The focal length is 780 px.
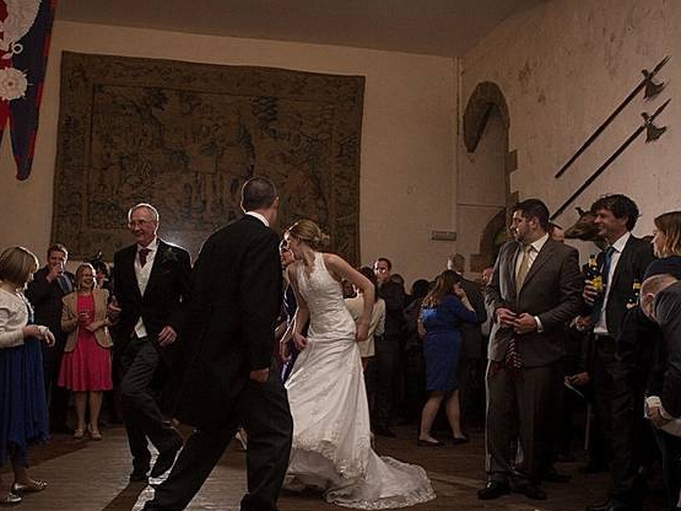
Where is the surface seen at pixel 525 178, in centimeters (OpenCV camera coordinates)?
(218, -90, 933)

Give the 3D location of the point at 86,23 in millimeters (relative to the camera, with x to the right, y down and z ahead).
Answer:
(-3296, -2999, 10038)

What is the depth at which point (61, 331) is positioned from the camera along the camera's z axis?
6414mm

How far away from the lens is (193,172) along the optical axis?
10.1 m

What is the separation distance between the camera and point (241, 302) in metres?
3.22

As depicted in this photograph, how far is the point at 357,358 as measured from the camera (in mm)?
4337

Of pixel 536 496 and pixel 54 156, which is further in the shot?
pixel 54 156

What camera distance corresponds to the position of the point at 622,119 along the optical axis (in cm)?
756

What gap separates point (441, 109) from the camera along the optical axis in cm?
1127

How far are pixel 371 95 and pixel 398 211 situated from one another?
66.4 inches

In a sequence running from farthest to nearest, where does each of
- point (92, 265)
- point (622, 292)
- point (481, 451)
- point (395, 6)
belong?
point (395, 6)
point (92, 265)
point (481, 451)
point (622, 292)

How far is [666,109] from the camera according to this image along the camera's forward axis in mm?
6893

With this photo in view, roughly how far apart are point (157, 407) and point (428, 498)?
1.49 metres

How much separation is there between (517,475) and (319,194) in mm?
6714

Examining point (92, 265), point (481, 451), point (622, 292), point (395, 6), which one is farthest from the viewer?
point (395, 6)

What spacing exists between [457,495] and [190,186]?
6734 millimetres

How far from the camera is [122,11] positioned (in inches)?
382

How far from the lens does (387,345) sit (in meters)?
7.35

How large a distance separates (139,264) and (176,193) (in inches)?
221

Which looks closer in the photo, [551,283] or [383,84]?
[551,283]

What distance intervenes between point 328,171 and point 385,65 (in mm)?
1808

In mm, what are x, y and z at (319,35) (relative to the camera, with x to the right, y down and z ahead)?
(-286, -2966, 10550)

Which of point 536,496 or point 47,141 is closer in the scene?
point 536,496
